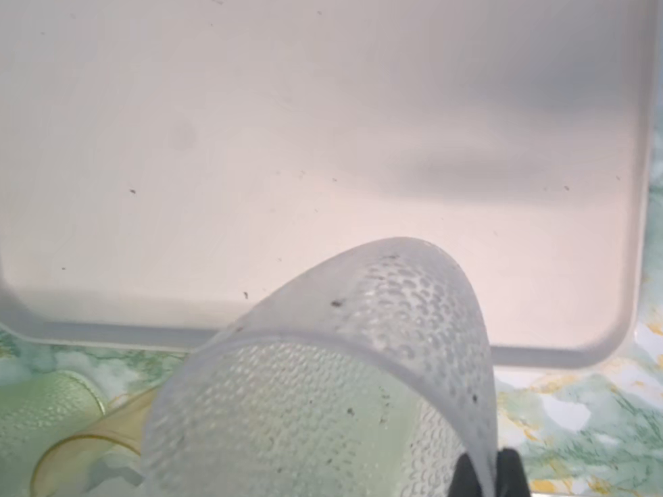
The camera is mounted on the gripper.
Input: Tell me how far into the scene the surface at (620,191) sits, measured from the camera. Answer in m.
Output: 0.204m.
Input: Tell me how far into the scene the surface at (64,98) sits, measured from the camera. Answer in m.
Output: 0.309m.
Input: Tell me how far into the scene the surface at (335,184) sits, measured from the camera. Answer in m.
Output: 0.262m.
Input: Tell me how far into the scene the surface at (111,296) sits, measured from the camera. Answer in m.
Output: 0.331m.
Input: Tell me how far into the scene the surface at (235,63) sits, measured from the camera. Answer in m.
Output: 0.266m.
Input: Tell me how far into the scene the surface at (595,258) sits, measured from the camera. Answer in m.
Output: 0.217m.
